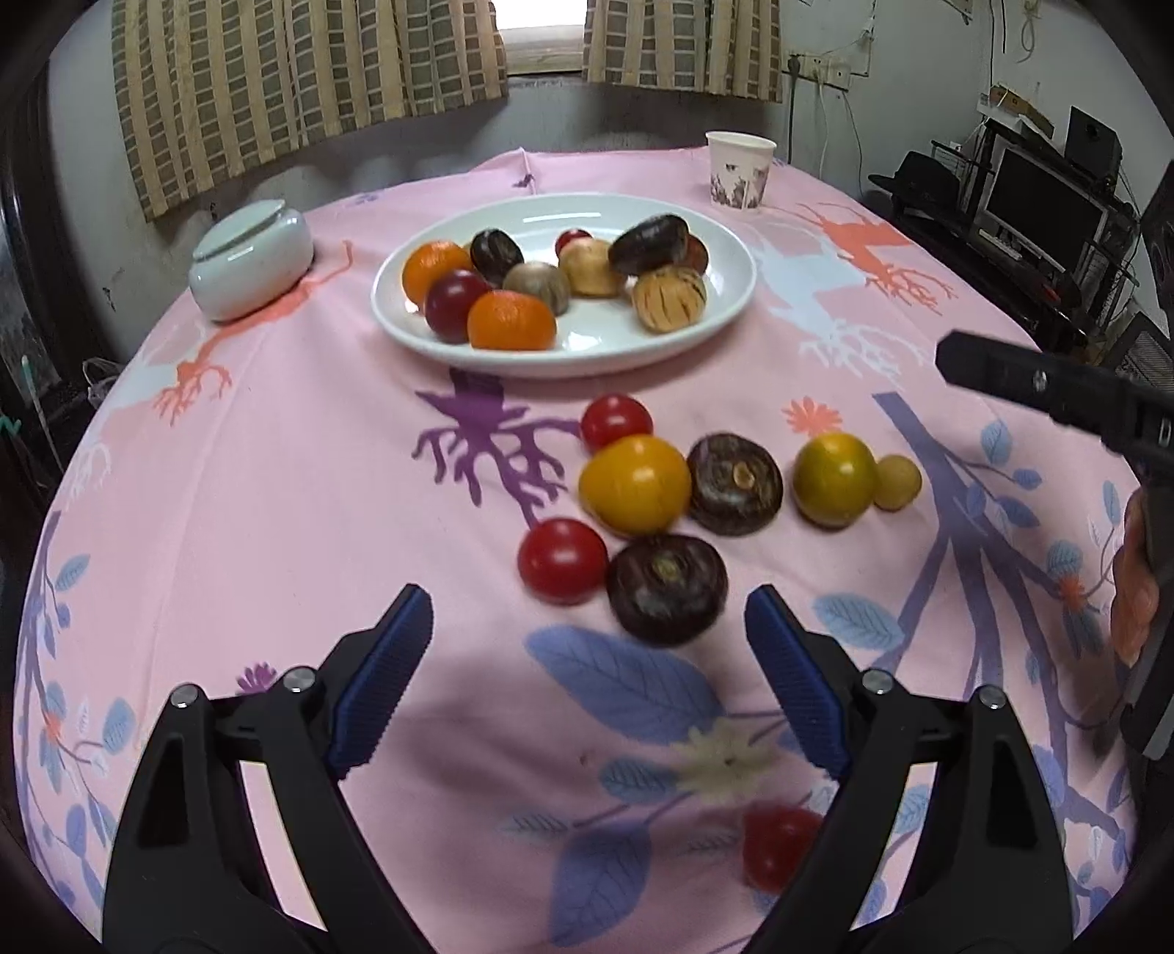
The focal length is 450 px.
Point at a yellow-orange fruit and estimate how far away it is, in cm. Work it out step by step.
Pixel: (634, 483)
Opposite edges: (603, 525), (672, 445)
Size in the image = √((672 − 603)² + (525 − 445)²) = 106 px
Physical size ≈ 3.8 cm
Depth = focal length × physical size ÷ size in the image = 450 × 3.8 ÷ 106 = 16.1 cm
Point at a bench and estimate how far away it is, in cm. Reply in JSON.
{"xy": [279, 470], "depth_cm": 19.8}
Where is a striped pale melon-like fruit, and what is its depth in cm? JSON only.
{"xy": [670, 299], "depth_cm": 22.3}
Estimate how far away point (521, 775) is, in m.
0.120
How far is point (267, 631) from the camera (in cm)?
14.6
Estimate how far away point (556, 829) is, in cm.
10.8
